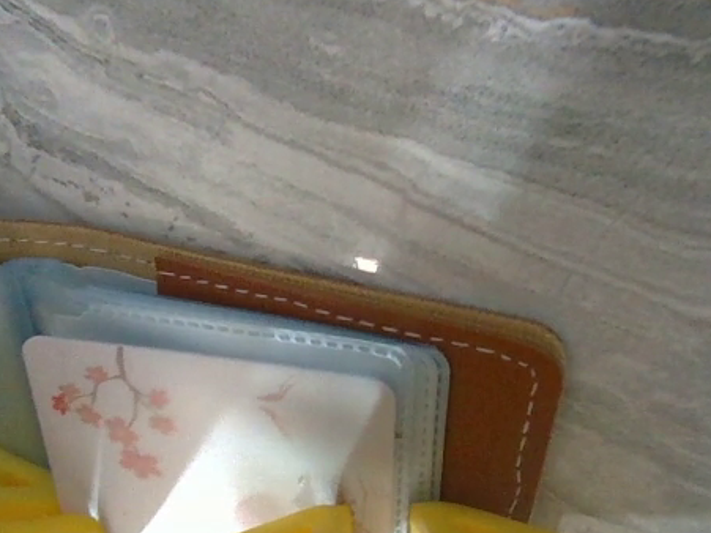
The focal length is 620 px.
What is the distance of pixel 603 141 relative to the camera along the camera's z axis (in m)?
0.061

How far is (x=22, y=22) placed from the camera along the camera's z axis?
0.086 meters

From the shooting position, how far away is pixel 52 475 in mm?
105

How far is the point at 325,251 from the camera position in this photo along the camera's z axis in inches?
3.19

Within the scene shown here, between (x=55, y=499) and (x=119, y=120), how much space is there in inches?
2.45

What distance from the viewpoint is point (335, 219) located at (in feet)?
0.258

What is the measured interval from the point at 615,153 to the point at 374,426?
45 millimetres

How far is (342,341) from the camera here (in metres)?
0.079

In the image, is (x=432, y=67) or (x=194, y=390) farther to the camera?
(x=194, y=390)

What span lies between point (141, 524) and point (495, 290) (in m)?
0.070

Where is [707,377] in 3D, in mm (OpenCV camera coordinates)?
(39, 12, 67)

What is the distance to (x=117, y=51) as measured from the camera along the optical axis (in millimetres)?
82

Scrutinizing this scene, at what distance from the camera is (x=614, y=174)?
62 millimetres

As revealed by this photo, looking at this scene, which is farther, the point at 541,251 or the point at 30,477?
the point at 30,477

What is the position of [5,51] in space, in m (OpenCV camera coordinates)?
(-0.049, -0.030, 0.090)

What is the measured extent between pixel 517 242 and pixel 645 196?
14 mm

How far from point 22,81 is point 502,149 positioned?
0.069 metres

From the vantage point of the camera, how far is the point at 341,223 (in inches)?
3.08

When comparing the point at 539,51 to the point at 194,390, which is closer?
the point at 539,51

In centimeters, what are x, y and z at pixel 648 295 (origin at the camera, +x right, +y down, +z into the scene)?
(3.2, 0.3, 6.6)
